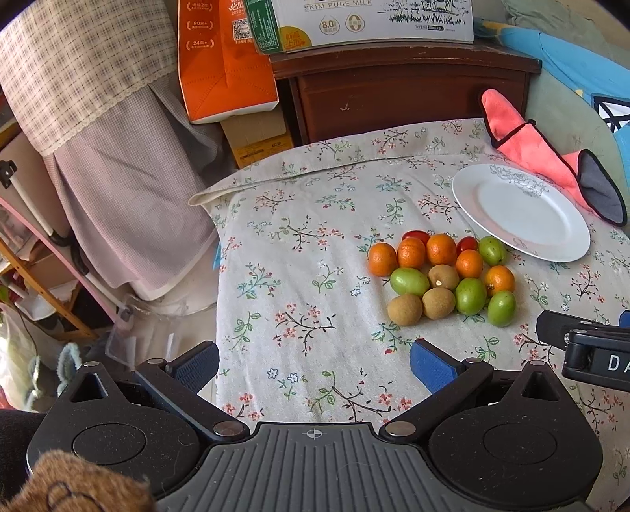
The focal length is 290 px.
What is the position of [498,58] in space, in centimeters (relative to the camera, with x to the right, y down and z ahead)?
(30.7, -35.9, 32.3)

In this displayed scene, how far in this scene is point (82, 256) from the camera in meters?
0.526

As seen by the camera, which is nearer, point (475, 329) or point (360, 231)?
point (475, 329)

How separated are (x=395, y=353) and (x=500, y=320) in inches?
3.77

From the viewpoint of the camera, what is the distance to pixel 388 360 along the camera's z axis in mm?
227

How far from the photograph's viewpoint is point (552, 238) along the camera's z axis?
269mm

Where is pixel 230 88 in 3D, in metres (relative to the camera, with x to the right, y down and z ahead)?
(-0.150, -0.321, 0.427)

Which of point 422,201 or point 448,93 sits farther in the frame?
point 448,93

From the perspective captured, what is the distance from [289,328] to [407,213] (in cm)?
19.4

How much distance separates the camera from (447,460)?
4.7 centimetres

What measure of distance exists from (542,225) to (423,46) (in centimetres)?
30.5

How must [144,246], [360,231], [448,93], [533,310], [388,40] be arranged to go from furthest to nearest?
[144,246]
[448,93]
[388,40]
[360,231]
[533,310]

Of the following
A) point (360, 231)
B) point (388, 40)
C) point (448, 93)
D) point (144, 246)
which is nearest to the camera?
point (360, 231)

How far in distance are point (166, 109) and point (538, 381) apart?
0.593 m

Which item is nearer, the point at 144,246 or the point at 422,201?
the point at 422,201

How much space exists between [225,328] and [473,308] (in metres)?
0.232

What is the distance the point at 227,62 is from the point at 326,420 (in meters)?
0.555

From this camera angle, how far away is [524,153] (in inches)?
15.15

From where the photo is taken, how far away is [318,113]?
410 mm

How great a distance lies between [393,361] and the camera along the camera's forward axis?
0.738 feet

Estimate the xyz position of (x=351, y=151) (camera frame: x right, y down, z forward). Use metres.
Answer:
(0.054, -0.184, 0.419)

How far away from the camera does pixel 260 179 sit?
1.392 ft

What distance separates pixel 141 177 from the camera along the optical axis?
0.451m
